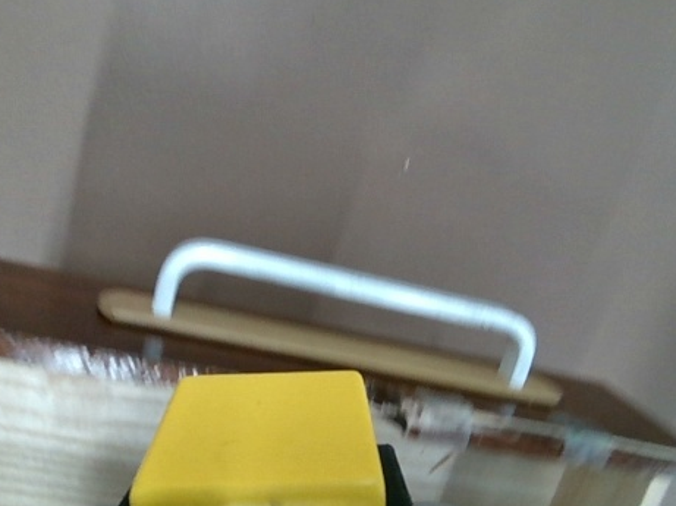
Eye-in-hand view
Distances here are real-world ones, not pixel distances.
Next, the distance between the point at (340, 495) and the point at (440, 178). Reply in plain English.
Straight line: 297 mm.
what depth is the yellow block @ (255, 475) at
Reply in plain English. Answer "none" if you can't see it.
About 109 mm.
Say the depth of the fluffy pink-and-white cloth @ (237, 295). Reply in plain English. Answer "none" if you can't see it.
none
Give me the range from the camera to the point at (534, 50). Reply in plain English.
Approximately 368 mm.
